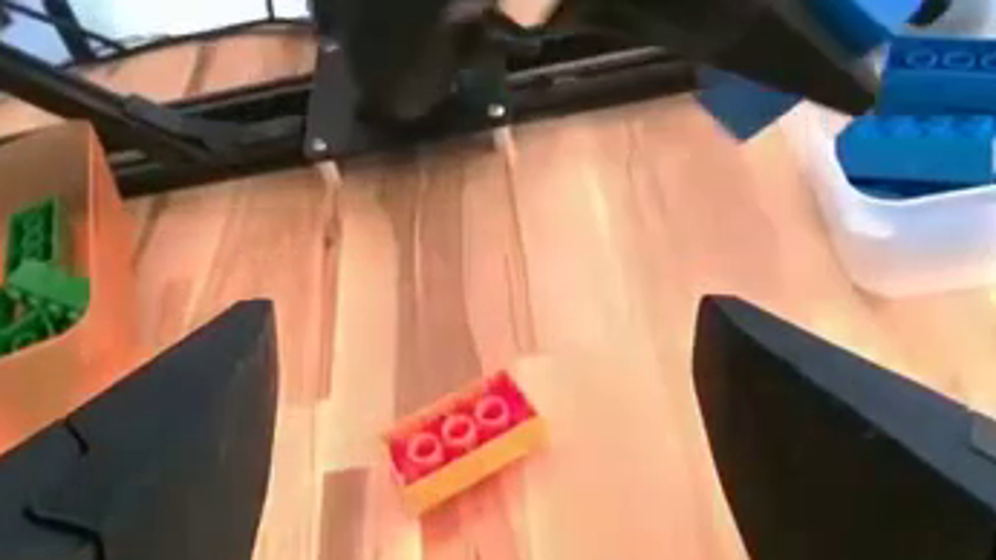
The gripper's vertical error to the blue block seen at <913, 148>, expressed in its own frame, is 8.3 centimeters down.
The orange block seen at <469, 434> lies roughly 29.2 centimeters from the fingertips.
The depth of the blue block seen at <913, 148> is 42.3 centimeters.
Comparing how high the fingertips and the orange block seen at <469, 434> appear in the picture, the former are higher.
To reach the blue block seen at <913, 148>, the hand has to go right.
